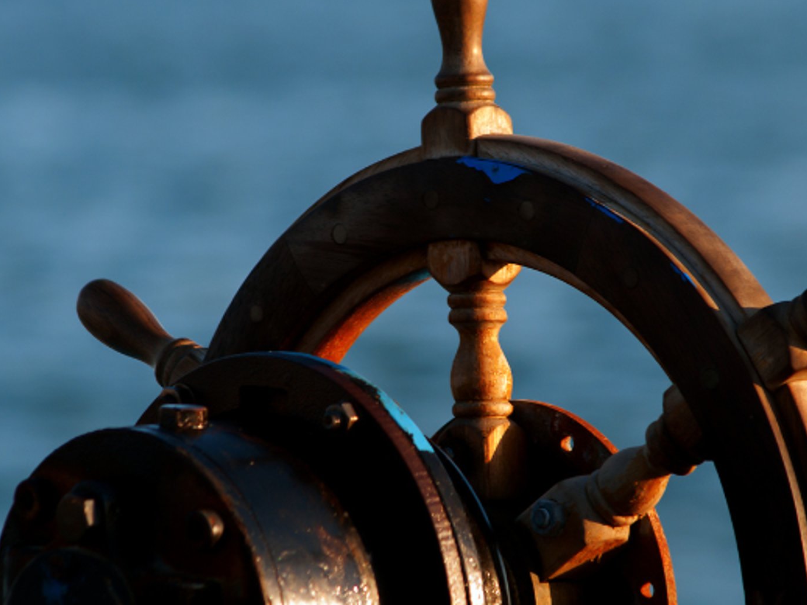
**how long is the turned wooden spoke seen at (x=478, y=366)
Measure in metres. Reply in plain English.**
I'd put the turned wooden spoke seen at (x=478, y=366) at 0.20 m.

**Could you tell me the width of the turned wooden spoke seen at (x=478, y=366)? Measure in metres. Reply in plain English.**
I'd say 0.04 m.

